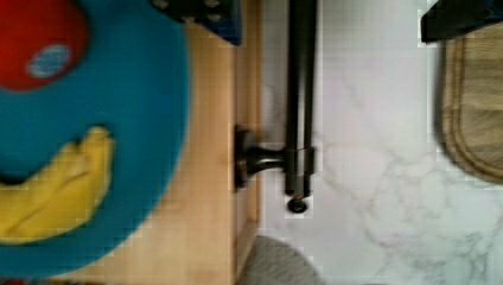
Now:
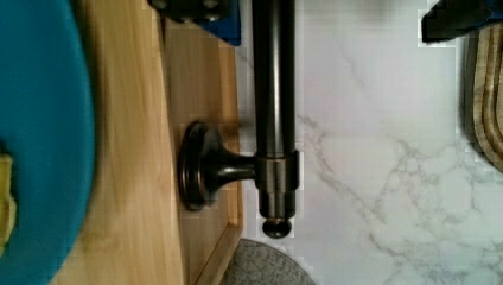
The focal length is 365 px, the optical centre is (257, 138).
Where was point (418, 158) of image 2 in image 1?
[402, 164]
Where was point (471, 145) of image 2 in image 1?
[443, 153]
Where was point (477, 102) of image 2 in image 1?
[446, 118]
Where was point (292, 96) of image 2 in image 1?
[311, 105]
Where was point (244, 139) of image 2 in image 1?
hidden
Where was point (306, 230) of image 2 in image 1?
[312, 226]
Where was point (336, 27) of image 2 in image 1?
[338, 62]
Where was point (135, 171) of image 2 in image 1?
[204, 150]
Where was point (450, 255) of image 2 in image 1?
[431, 247]
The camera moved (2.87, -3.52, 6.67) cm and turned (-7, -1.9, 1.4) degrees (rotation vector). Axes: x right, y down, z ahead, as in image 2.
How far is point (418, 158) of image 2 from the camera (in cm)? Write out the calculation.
Match in image 1: (402, 164)
Lens distortion: small
Corrected for the turn = (402, 164) rotated by (7, 1.9, -1.4) degrees = (416, 116)
Disparity in y = 116 - 158 = -42 px
Pixels from centre = 116 - 138 = -22 px
Depth = (focal length × move down - pixels from centre × move ahead) / disparity = (365 × (-3.52) - (-22) × 6.67) / (-42) = (-1284.8 - (-146.74)) / (-42) = -1138.06 / (-42) = 27.1 cm
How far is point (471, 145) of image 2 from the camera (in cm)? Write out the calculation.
Match in image 1: (443, 153)
Lens distortion: small
Corrected for the turn = (443, 153) rotated by (7, 1.9, -1.4) degrees = (459, 103)
Disparity in y = 103 - 145 = -42 px
Pixels from centre = 103 - 138 = -35 px
Depth = (focal length × move down - pixels from centre × move ahead) / disparity = (365 × (-3.52) - (-35) × 6.67) / (-42) = (-1284.8 - (-233.45)) / (-42) = -1051.35 / (-42) = 25.0 cm
